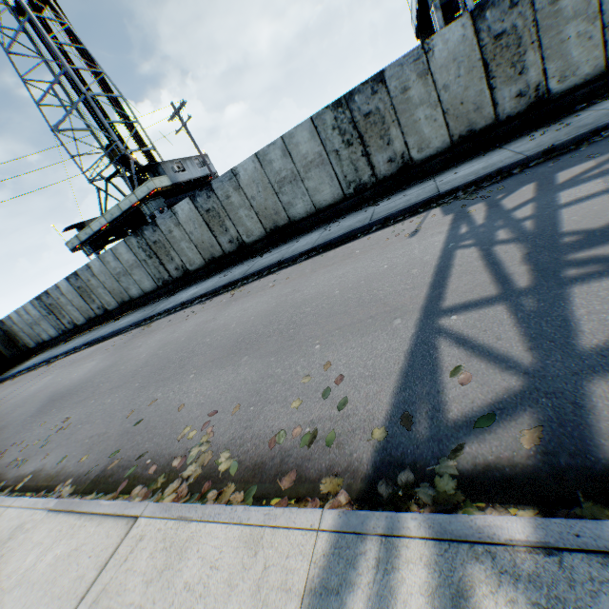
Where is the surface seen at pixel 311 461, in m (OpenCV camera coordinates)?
(0.06, 1.35, 2.63)

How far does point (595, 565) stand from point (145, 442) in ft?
15.3

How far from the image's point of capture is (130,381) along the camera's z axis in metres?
7.04

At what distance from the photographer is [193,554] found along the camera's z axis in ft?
7.08

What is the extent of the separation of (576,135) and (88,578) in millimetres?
10122

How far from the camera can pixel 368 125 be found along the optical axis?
9859 millimetres

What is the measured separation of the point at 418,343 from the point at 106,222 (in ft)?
99.3

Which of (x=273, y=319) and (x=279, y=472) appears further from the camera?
(x=273, y=319)

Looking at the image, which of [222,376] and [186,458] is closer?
[186,458]

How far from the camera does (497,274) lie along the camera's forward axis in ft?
12.2

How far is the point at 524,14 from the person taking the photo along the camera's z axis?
304 inches

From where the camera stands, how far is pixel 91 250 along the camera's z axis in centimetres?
2862

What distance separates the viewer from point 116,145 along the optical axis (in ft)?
85.9

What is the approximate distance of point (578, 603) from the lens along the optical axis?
1.18m

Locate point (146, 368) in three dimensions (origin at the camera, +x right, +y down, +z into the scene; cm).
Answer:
(-380, 154, 731)

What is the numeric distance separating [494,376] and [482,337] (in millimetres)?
540

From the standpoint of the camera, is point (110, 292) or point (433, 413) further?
point (110, 292)

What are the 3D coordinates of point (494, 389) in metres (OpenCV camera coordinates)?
(1.48, 0.67, 2.38)

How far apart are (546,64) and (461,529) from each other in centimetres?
1137

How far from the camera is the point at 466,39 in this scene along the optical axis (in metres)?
8.23

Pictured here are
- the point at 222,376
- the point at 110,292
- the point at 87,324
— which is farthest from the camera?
the point at 87,324

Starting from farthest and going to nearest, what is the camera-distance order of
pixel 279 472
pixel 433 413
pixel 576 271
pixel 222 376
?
pixel 222 376
pixel 576 271
pixel 279 472
pixel 433 413

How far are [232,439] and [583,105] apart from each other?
38.3 ft
